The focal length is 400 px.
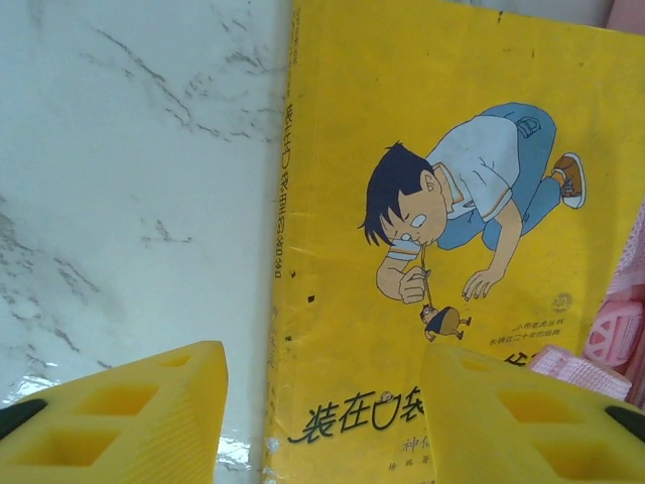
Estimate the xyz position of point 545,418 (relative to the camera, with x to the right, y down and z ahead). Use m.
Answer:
(0.040, 0.031, 0.069)

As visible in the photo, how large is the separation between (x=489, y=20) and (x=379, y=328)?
11.6cm

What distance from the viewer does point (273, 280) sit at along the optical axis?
140 mm

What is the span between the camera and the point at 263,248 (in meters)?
0.140

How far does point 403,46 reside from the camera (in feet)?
0.432

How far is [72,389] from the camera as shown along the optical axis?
2.68 inches

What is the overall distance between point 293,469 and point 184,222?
100 millimetres

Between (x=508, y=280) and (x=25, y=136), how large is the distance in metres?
0.173

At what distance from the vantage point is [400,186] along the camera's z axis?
0.141 metres

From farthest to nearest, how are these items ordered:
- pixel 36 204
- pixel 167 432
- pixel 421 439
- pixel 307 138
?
pixel 421 439 → pixel 307 138 → pixel 36 204 → pixel 167 432

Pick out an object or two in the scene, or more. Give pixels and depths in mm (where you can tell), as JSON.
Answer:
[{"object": "student bag", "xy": [624, 334]}, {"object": "yellow book", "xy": [443, 253], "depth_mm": 152}]

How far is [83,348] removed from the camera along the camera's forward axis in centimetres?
12.0

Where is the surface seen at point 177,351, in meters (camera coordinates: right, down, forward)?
(-0.031, 0.024, 0.084)

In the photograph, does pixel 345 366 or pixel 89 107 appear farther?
pixel 345 366

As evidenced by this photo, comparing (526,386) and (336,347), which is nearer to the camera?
(526,386)

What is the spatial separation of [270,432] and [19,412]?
0.324ft

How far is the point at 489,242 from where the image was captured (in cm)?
15.5

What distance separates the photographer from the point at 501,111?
14.3 cm
